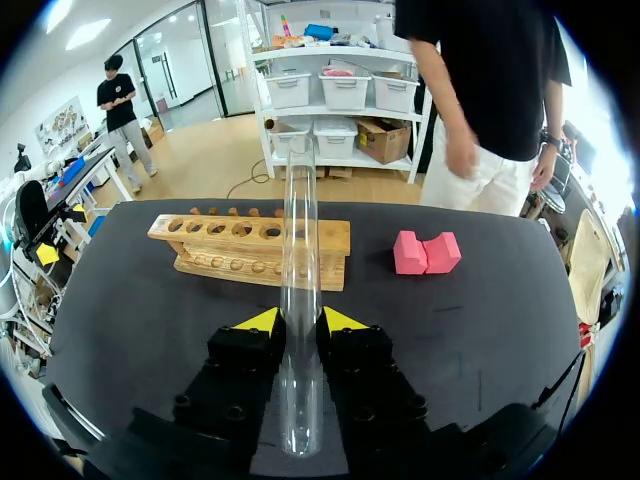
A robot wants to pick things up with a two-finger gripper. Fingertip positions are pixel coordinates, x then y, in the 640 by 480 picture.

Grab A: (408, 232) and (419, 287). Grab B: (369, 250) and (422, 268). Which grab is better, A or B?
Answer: A

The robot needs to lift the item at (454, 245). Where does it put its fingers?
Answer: [[419, 239], [428, 279]]

